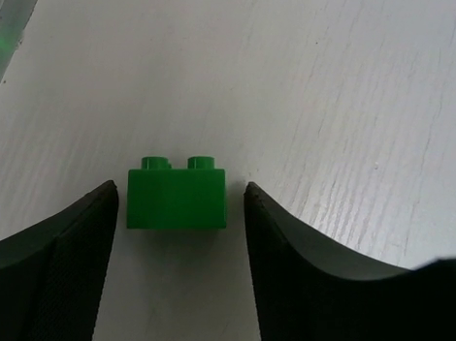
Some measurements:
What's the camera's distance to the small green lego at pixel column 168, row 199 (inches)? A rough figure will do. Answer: 5 inches
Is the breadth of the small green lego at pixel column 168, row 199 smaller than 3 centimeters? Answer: yes
